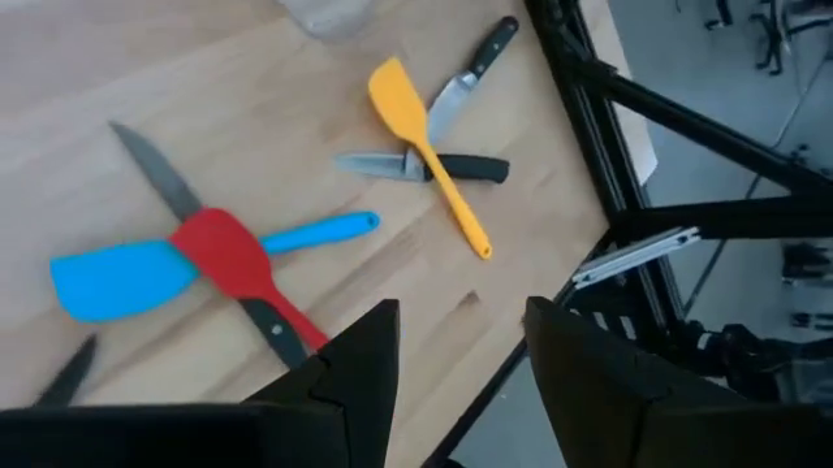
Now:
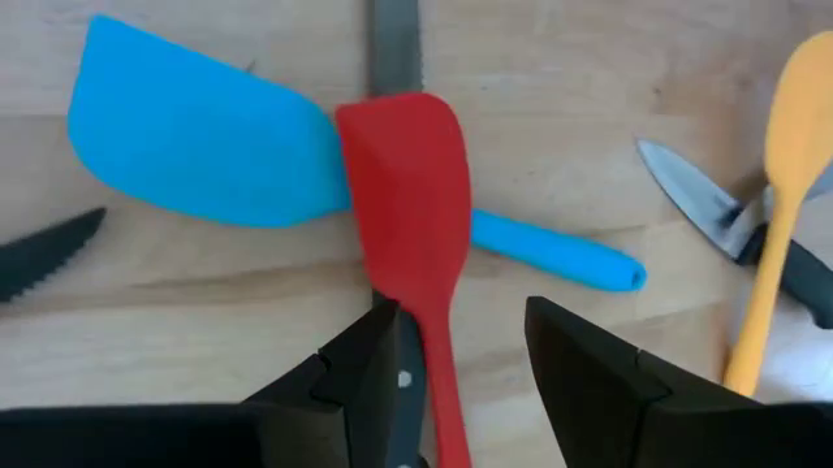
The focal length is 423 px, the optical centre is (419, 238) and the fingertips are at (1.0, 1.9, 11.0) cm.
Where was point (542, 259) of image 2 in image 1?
[315, 239]
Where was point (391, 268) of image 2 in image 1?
[234, 285]
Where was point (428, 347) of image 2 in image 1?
[279, 310]
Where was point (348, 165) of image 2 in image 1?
[187, 256]
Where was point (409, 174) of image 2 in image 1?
[216, 244]
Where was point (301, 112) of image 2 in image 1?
[154, 248]
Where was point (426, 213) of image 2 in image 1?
[234, 254]
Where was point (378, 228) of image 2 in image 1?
[216, 272]
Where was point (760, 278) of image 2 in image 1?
[438, 182]
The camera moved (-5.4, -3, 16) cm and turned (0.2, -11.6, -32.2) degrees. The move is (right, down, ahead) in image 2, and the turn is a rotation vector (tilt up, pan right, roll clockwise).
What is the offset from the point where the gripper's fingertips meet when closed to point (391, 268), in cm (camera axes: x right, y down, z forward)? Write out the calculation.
Same point in image 1: (234, 285)
Lens distortion: small
With the camera's turn undone = (234, 285) rotated by (-0.2, 11.6, 32.2) degrees = (328, 207)
Parallax in x = 328 - 391 = -63 px
Pixels from centre = 328 - 419 = -91 px
Depth = (focal length × move right - pixels from centre × move ahead) / parallax = (423 × (-5.4) - (-91) × 16) / (-63) = (-2284.2 - (-1456)) / (-63) = -828.2 / (-63) = 13.1 cm
Right of the camera = (x - centre x) × depth / focal length = (391 - 419) × 13.1 / 423 = -0.9 cm
Down from the camera = (y - centre y) × depth / focal length = (268 - 238) × 13.1 / 423 = 0.9 cm
Offset = (right, down, depth) - fingertips = (-0.9, 0.9, 13.1) - (1.0, 1.9, 11.0) = (-1.9, -1.0, 2.1) cm
Between the fingers? no
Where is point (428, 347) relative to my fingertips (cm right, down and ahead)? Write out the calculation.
Same point in image 1: (279, 310)
Lens distortion: small
With the camera's turn undone = (279, 310) rotated by (-0.2, 11.6, 32.2) degrees = (349, 249)
Parallax in y = 249 - 347 = -98 px
Pixels from centre = 249 - 238 = 11 px
Depth = (focal length × move down - pixels from centre × move ahead) / parallax = (423 × (-3) - 11 × 16) / (-98) = (-1269 - 176) / (-98) = -1445 / (-98) = 14.7 cm
Right of the camera = (x - centre x) × depth / focal length = (428 - 419) × 14.7 / 423 = 0.3 cm
Down from the camera = (y - centre y) × depth / focal length = (347 - 238) × 14.7 / 423 = 3.8 cm
Offset = (right, down, depth) - fingertips = (0.3, 3.8, 14.7) - (1.0, 1.9, 11.0) = (-0.7, 1.9, 3.7) cm
Between the fingers? no
